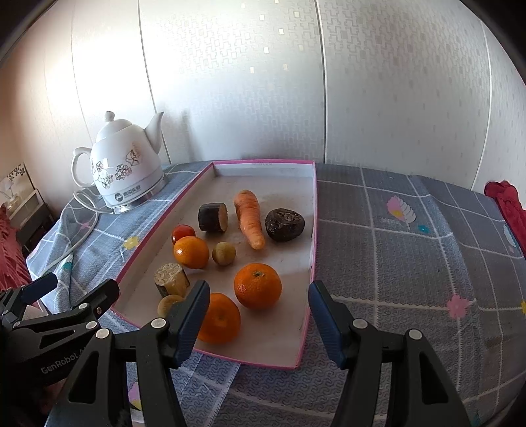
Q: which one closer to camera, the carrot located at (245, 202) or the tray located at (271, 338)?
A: The tray.
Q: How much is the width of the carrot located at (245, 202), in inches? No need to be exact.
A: 1 inch.
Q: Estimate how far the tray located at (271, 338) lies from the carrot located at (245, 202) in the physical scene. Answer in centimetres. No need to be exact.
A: 16 centimetres.
